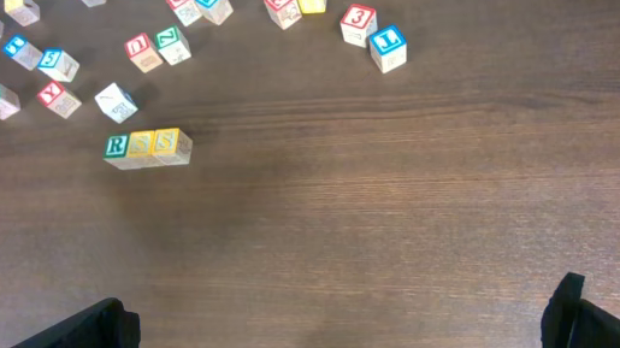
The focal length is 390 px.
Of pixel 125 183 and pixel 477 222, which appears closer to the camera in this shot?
pixel 477 222

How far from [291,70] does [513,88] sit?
9.60 inches

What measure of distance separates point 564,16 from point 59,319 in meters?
0.629

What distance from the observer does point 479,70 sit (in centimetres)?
41.1

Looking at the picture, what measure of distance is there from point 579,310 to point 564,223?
306 mm

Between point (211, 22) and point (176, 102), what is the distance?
0.126 m

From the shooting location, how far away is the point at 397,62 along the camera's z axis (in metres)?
0.429

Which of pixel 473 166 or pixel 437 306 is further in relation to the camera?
pixel 473 166

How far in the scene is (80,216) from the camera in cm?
45.9

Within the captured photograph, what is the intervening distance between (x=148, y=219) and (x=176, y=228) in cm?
3.7

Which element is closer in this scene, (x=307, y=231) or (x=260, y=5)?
(x=307, y=231)

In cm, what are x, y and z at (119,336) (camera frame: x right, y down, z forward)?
(-4.2, 3.6, 8.6)

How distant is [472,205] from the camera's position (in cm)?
36.0

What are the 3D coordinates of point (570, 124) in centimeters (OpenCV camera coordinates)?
(25.0, -4.7, 36.7)

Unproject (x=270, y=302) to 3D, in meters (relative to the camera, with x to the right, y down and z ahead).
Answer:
(-0.037, 0.122, 0.370)

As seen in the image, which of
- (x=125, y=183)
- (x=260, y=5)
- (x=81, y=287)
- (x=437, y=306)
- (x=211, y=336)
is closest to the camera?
(x=437, y=306)

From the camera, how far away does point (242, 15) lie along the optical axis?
0.521 m

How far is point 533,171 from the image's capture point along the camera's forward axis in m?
0.359

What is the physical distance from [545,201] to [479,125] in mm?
95

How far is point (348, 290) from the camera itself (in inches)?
14.07

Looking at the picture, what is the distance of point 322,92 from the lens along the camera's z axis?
0.446m

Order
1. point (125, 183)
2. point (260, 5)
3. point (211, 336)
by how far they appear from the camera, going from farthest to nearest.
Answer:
point (260, 5) > point (125, 183) > point (211, 336)

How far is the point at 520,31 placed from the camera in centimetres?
41.8
